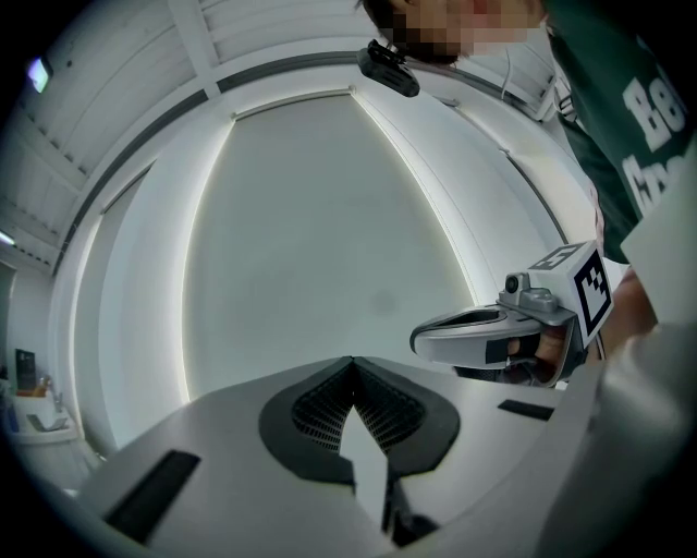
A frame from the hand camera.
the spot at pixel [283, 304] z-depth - 33.9 centimetres
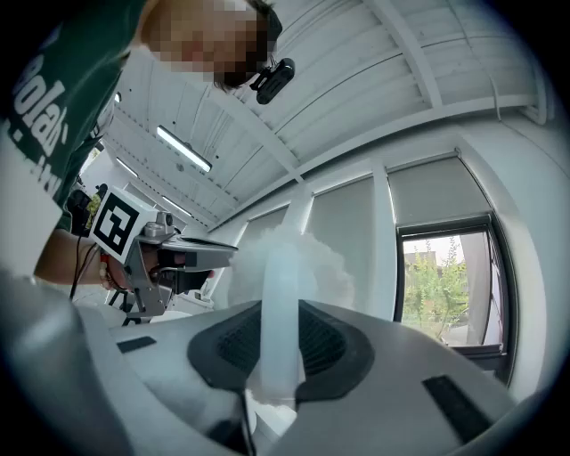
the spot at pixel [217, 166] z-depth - 193.0 centimetres
